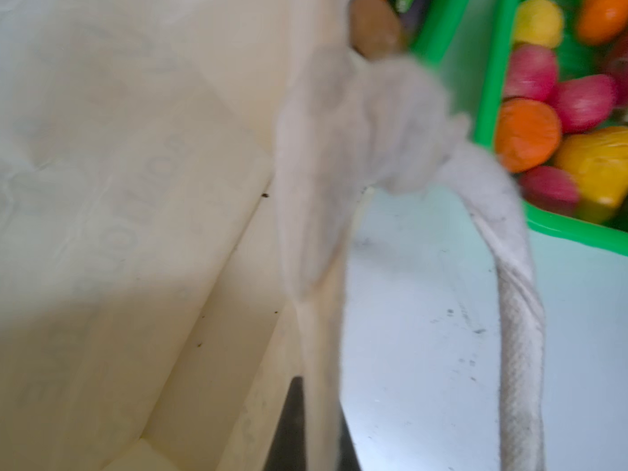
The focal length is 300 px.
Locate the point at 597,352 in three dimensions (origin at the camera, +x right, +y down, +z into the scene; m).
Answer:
(0.286, 0.110, 0.306)

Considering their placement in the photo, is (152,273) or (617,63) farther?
(617,63)

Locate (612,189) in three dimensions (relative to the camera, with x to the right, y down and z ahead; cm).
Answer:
(28.0, -4.1, 28.0)

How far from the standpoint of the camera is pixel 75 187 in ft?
0.606

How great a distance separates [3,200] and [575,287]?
0.472 m

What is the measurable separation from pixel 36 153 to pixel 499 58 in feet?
1.141

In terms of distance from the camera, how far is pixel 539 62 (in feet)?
0.957

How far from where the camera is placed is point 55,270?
19.3 centimetres

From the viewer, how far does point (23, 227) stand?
0.568 feet

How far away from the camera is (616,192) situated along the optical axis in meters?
0.280

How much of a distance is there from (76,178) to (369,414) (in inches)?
12.25

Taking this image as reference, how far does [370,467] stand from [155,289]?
258mm

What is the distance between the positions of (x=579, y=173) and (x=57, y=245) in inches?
16.97

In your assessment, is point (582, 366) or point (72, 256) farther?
point (582, 366)

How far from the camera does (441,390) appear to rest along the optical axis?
30.8cm

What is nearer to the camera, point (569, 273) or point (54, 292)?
point (54, 292)

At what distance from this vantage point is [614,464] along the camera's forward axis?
291 millimetres

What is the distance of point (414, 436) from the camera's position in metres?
0.303

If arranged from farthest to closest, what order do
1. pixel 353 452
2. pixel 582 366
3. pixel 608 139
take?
pixel 582 366, pixel 608 139, pixel 353 452

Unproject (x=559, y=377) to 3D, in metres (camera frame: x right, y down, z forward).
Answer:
(0.246, 0.132, 0.305)

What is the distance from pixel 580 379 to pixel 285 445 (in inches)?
14.60

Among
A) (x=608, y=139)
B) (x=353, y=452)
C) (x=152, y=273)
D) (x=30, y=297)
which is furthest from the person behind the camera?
(x=608, y=139)

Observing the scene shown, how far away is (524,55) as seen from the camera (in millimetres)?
299
